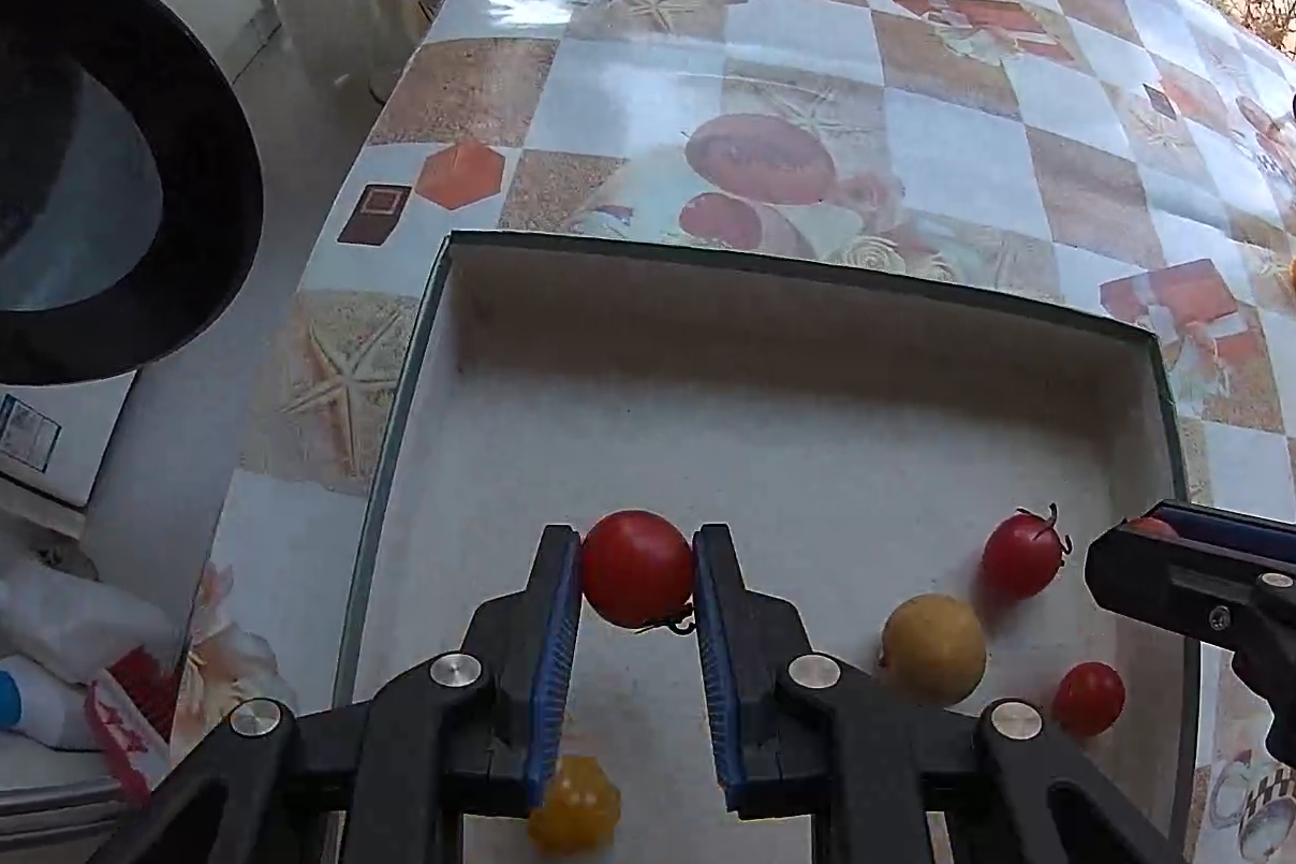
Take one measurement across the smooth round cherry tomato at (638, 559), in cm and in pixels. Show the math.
Physical size: about 2.3 cm
Opposite edges: (638, 510), (638, 631)
Apparent size = 631 - 510 = 121 px
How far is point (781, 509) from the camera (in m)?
0.167
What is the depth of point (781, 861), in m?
0.127
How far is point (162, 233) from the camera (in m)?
0.426
